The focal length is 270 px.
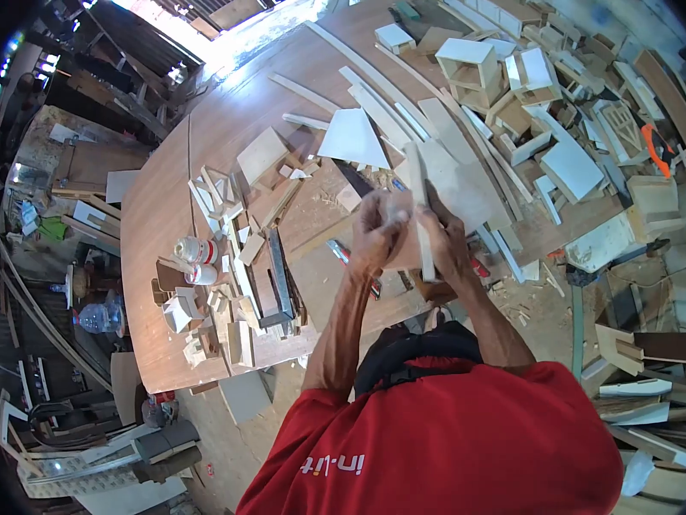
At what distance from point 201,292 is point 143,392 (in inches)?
77.32

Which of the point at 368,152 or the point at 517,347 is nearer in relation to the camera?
the point at 517,347

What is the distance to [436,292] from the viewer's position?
0.531 meters

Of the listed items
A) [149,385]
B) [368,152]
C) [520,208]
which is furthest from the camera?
[149,385]

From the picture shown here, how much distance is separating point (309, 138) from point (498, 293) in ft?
3.567

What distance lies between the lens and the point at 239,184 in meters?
0.788

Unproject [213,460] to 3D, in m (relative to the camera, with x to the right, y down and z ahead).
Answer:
(-1.208, 1.807, 1.638)

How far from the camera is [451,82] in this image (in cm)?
47.9

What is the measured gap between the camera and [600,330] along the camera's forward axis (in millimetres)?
878

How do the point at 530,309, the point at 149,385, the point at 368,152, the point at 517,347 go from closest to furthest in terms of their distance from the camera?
the point at 517,347 → the point at 368,152 → the point at 149,385 → the point at 530,309

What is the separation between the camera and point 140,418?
5.379ft

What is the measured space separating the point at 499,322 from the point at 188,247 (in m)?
0.783

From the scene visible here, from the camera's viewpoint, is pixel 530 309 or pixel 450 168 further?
pixel 530 309

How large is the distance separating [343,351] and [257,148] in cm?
58.7

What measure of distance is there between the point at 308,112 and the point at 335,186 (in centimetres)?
28.8

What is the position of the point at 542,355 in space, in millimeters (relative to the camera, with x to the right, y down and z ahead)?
(1034, 505, 1012)

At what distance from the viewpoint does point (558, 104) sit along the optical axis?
0.405 metres

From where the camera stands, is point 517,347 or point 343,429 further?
point 517,347

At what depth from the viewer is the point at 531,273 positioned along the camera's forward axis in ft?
3.435

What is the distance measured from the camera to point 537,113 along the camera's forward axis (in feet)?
1.405

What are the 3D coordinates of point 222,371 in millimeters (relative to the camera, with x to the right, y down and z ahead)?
(-399, 366, 738)

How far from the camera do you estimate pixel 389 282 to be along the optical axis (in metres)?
0.563

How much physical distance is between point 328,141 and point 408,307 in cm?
46.7
